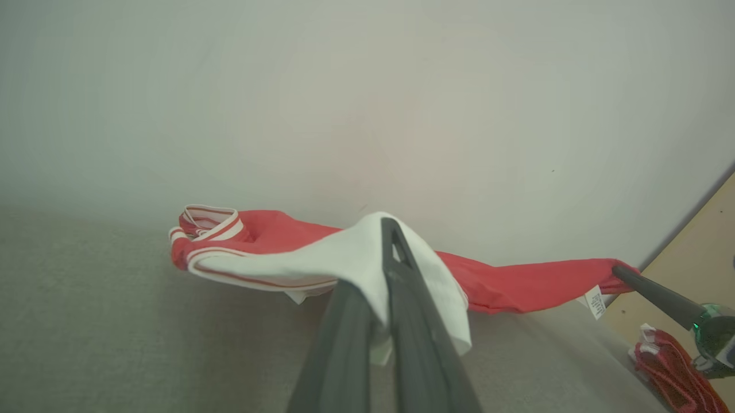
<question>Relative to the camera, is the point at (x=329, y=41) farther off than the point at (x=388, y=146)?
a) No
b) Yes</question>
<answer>a</answer>
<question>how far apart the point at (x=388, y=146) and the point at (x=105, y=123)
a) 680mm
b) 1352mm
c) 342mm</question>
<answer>c</answer>
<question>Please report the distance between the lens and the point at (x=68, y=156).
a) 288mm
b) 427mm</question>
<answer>a</answer>
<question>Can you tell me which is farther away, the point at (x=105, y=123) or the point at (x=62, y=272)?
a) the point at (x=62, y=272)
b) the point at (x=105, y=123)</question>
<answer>b</answer>
